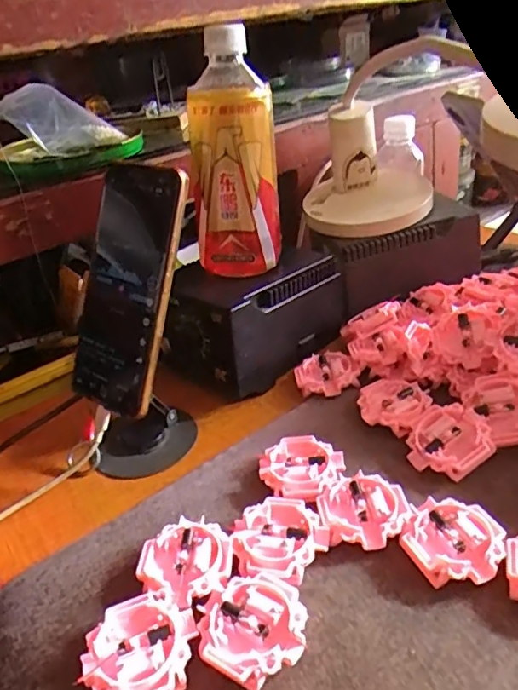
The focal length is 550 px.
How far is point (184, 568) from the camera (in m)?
0.307
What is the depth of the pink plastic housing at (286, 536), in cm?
32.2
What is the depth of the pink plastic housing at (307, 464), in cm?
37.0
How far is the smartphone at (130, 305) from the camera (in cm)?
37.6
